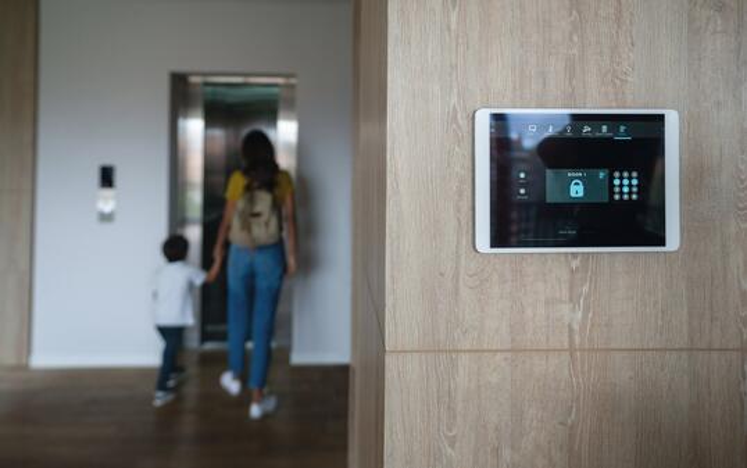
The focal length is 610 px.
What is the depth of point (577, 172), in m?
0.928
